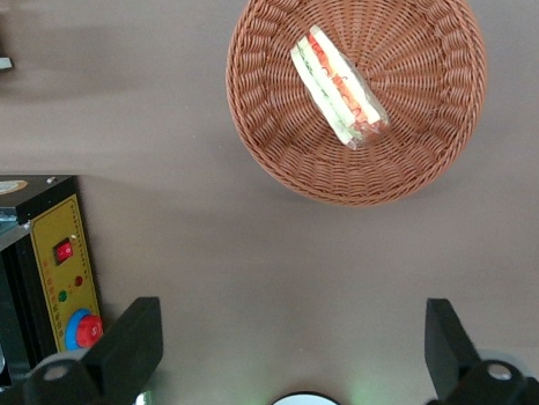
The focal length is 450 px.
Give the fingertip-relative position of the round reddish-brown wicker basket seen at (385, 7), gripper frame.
right: 7.8 cm, up: 16.8 cm and forward: 38.7 cm
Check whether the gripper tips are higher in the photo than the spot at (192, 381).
yes
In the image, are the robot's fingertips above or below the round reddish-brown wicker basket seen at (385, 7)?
below
